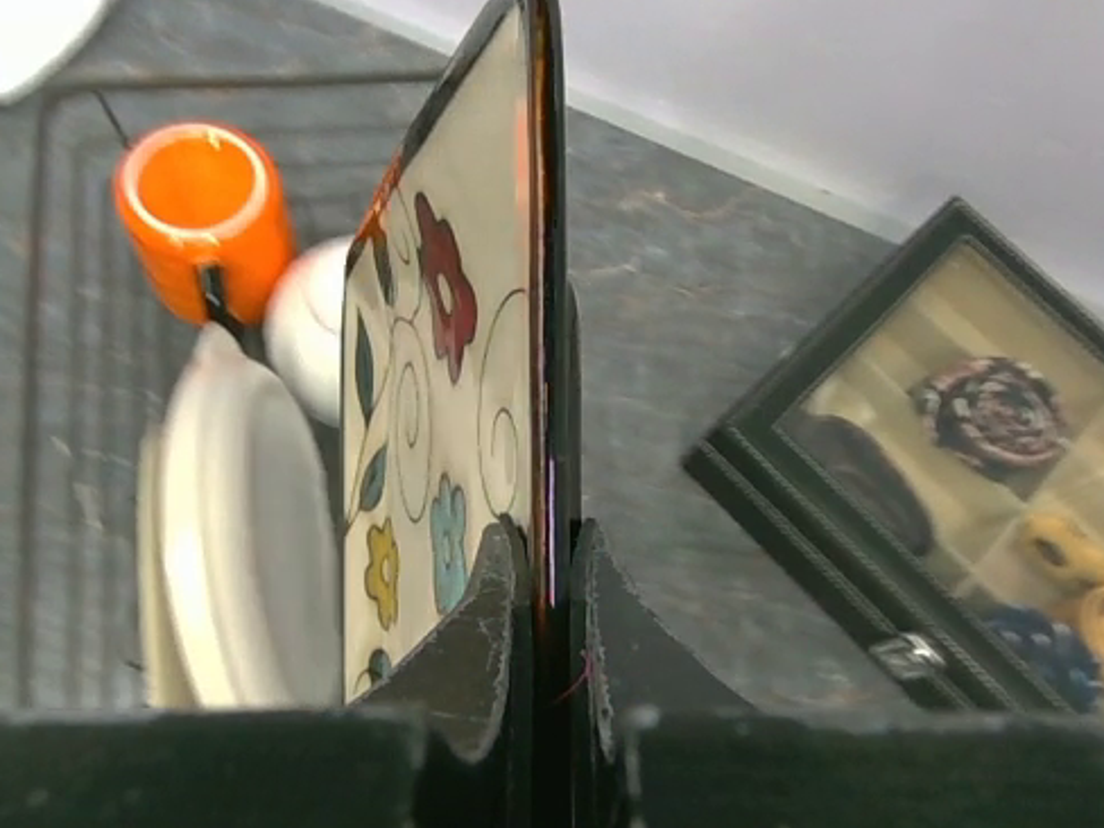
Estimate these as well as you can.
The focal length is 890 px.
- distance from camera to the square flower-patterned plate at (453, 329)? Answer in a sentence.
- I'd say 18.0 cm.
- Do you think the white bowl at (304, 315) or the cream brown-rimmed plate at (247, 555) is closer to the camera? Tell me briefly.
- Going with the cream brown-rimmed plate.
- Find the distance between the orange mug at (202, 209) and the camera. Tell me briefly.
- Approximately 46.7 cm.
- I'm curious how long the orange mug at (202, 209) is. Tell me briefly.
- About 11.6 cm.
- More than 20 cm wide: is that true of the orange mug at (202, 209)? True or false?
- False.
